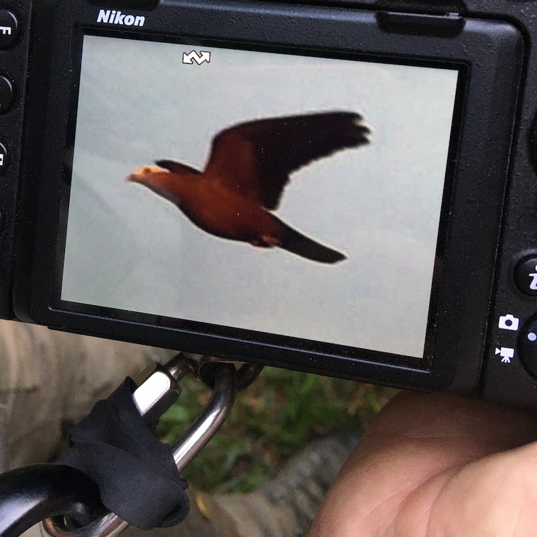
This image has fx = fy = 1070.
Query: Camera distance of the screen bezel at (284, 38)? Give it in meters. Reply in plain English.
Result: The camera is separated from the screen bezel at (284, 38) by 0.183m.
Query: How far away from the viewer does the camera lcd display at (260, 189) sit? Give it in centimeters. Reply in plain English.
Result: The camera lcd display at (260, 189) has a depth from the camera of 18.6cm.
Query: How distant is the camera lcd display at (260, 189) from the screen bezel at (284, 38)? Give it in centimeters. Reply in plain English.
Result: The Euclidean distance from the screen bezel at (284, 38) to the camera lcd display at (260, 189) measures 2.6cm.
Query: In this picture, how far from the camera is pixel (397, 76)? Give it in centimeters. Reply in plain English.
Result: Seen from the camera, pixel (397, 76) lies at a depth of 18.0cm.
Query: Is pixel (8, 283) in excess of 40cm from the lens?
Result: No.
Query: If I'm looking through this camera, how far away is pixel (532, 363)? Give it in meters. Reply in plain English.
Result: From the lens, pixel (532, 363) is about 0.181m away.
